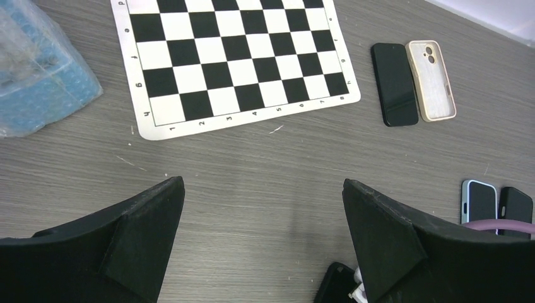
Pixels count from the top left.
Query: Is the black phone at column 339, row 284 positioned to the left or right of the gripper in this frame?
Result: The answer is right.
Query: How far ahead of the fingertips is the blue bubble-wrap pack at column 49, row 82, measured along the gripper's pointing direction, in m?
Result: 0.130 m or so.
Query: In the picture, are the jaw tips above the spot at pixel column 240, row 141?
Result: No.
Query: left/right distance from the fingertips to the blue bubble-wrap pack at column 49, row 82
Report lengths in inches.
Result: Just about 7.8 in to the left.
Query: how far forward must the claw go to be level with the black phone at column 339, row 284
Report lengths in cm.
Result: It's 1.9 cm.
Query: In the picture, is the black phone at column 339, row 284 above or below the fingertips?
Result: In the picture, the black phone at column 339, row 284 is below the fingertips.
